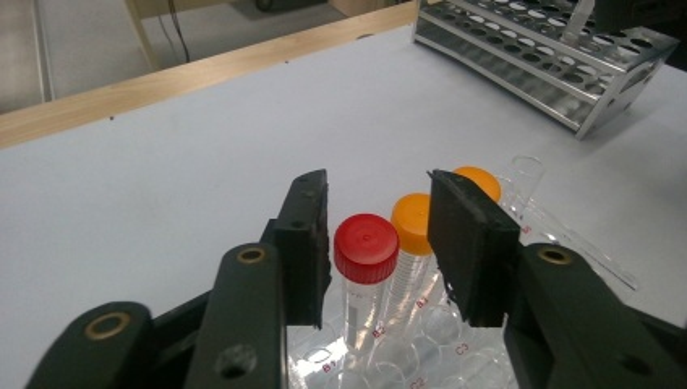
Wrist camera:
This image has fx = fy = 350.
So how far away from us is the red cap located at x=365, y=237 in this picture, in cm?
11.2cm
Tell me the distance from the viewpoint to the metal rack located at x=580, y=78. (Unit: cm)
32.3cm
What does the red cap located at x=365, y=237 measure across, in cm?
2.0cm
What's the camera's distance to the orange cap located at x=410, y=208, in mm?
126mm
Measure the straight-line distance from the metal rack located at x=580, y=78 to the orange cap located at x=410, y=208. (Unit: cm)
30.0cm
